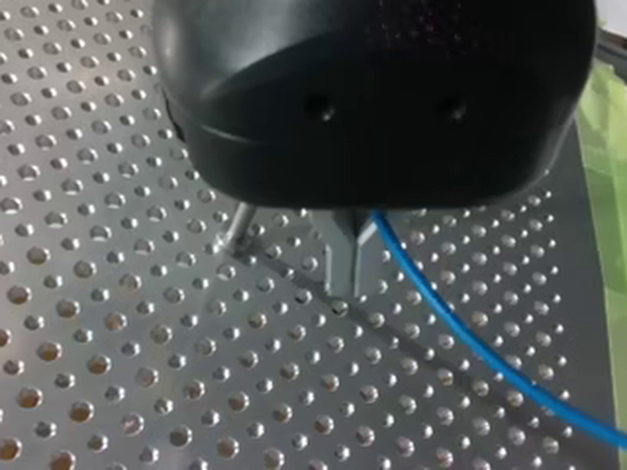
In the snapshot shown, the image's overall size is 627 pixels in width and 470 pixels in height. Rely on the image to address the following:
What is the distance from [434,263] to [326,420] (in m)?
0.11

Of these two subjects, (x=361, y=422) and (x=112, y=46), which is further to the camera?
(x=112, y=46)

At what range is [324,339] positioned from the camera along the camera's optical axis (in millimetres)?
287

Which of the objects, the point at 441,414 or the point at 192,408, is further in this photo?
the point at 441,414

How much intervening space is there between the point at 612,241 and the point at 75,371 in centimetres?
33.4

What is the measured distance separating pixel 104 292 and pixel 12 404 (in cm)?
5.8

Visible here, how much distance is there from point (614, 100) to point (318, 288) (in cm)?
32.0

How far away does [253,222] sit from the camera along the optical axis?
1.009 ft

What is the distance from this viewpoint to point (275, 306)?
0.29 m

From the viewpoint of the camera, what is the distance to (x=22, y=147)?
28.6 centimetres

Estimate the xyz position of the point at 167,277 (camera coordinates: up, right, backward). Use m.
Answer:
(-0.020, -0.068, -0.276)

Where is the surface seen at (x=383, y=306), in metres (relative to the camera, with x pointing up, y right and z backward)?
(-0.037, 0.036, -0.308)

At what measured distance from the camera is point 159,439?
0.24 m

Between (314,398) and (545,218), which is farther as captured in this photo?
(545,218)

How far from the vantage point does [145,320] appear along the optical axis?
0.26 metres

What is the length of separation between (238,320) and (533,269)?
18.7 cm

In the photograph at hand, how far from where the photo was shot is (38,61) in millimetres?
314

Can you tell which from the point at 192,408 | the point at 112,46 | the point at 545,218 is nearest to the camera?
the point at 192,408

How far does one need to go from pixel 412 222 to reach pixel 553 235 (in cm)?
10.0

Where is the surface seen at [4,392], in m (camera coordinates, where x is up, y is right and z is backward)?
(-0.061, -0.119, -0.228)

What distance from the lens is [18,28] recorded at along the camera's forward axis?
1.053ft

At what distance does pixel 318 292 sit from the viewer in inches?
11.77

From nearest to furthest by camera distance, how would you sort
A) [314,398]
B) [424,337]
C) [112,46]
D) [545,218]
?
[314,398], [424,337], [112,46], [545,218]
